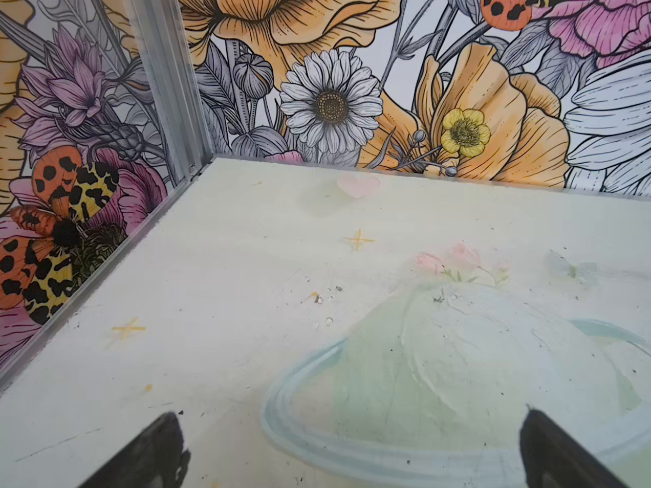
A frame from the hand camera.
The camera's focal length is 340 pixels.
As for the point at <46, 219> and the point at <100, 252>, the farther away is the point at <100, 252>.
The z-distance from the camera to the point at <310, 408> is 21 centimetres.
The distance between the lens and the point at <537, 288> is 28 centimetres.
